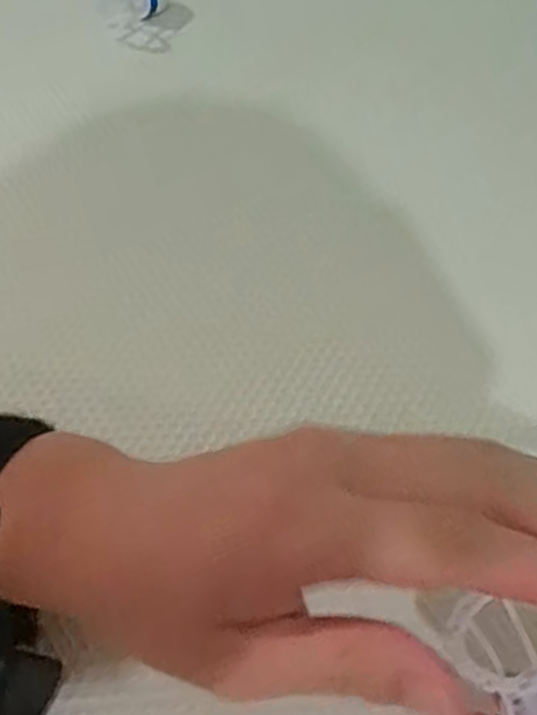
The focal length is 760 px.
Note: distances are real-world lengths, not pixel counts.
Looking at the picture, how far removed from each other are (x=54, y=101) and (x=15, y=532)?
0.305 metres

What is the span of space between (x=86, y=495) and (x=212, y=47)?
342 millimetres

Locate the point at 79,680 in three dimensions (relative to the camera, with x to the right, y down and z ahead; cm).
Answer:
(-7.0, 12.0, 28.8)

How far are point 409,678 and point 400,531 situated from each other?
0.119ft

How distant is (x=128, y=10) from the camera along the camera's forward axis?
1.663 ft

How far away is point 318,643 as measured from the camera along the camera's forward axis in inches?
7.81

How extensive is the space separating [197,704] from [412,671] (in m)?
0.124

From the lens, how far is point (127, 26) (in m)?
0.507

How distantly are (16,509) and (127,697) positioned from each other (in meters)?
0.091

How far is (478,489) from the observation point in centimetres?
19.1

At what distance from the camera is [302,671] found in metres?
0.196

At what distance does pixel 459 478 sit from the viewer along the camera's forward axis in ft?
0.638

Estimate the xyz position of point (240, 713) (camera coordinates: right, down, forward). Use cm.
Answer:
(-1.0, 12.9, 28.0)

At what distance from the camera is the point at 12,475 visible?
9.98 inches

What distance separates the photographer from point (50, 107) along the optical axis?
0.451 metres

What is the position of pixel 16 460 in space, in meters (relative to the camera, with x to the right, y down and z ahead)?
(-0.084, 0.034, 0.258)

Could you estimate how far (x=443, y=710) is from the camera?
181mm
